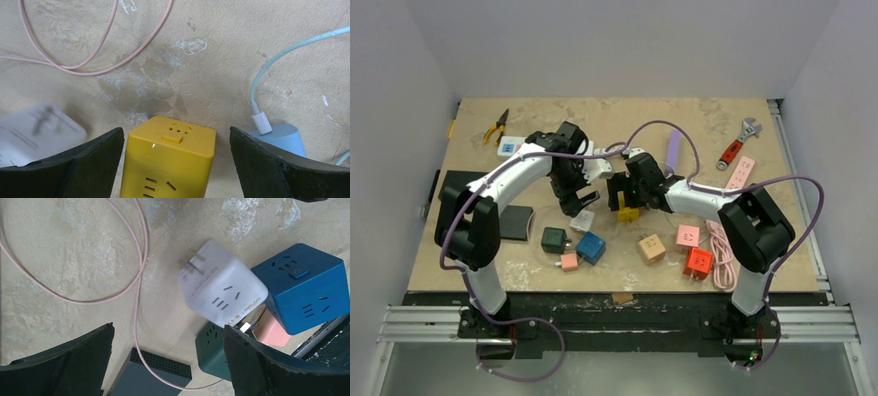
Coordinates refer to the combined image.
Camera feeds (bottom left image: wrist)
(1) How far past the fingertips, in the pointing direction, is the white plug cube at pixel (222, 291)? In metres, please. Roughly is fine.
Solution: 0.02 m.
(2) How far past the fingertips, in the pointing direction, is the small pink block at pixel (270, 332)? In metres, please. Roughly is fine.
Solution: 0.03 m.
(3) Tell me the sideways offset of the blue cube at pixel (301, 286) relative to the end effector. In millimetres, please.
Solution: Right: 112 mm.
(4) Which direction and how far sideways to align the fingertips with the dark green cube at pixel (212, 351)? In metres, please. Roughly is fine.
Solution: Right: 0.05 m.
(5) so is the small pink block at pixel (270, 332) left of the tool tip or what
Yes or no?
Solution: No.
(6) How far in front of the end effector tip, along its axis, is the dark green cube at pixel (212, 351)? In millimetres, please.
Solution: 8 mm.
